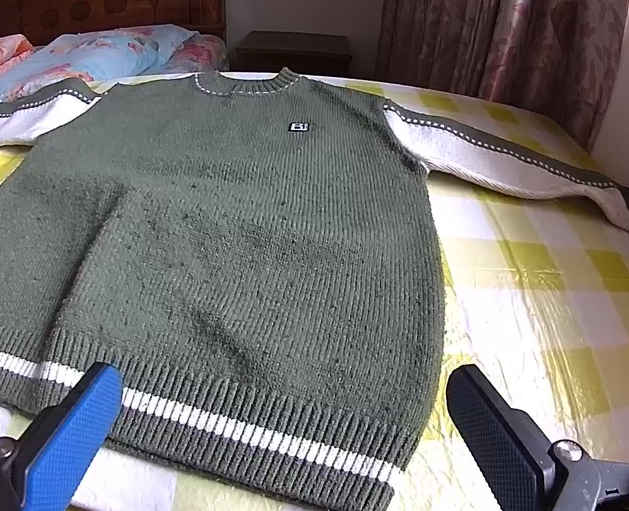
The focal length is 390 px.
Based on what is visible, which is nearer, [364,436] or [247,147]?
[364,436]

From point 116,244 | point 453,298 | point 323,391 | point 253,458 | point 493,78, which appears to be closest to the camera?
point 253,458

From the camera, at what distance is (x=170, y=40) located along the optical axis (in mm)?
1236

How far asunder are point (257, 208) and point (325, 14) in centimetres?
172.7

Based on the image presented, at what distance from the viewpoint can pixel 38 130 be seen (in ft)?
1.177

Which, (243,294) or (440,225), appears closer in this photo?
(243,294)

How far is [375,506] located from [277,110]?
0.384 metres

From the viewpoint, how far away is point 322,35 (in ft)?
5.344

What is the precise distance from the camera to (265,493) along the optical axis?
15.1 centimetres

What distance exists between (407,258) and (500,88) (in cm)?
56.1

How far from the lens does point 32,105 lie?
1.343 feet

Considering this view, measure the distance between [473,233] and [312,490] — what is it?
25.5 centimetres

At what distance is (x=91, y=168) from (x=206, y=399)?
0.790 ft

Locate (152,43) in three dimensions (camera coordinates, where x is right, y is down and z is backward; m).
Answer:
(-0.551, -0.747, -1.129)

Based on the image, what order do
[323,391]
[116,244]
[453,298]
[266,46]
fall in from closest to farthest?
[323,391]
[116,244]
[453,298]
[266,46]

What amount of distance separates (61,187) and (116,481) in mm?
241

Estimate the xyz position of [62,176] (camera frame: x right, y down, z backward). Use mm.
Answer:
(-219, -69, -284)

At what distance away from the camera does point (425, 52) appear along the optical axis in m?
1.012

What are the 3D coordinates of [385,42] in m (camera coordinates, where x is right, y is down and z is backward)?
(0.319, -0.907, -1.471)

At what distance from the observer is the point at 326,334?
0.202 m

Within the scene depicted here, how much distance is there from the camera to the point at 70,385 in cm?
15.4

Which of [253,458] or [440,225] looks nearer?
[253,458]

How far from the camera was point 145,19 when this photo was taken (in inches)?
58.12
